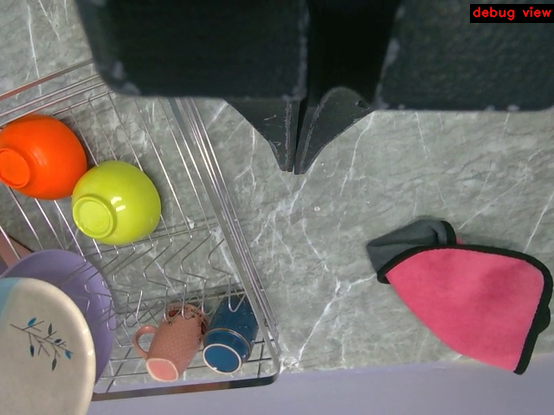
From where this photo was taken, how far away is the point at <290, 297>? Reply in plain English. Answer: The range from the camera to the point at <290, 297> is 0.495 metres.
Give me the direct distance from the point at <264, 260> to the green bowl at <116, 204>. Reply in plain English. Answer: In the real scene, the point at <264, 260> and the green bowl at <116, 204> are separated by 0.205 metres, point to point.
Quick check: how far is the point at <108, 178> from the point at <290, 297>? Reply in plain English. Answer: Measured in 3D, the distance from the point at <108, 178> to the point at <290, 297> is 0.290 metres.
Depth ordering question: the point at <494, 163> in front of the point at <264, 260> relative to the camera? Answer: Yes
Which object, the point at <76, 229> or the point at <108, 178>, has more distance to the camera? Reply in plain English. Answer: Between the point at <76, 229> and the point at <108, 178>, the object deeper in the scene is the point at <76, 229>.
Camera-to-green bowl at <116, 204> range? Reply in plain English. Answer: Along the camera's viewing axis, the green bowl at <116, 204> is 0.393 metres out.
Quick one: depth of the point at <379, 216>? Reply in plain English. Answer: The camera is separated from the point at <379, 216> by 0.428 metres.
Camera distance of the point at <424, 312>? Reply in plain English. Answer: The scene depth at the point at <424, 312> is 0.431 metres.
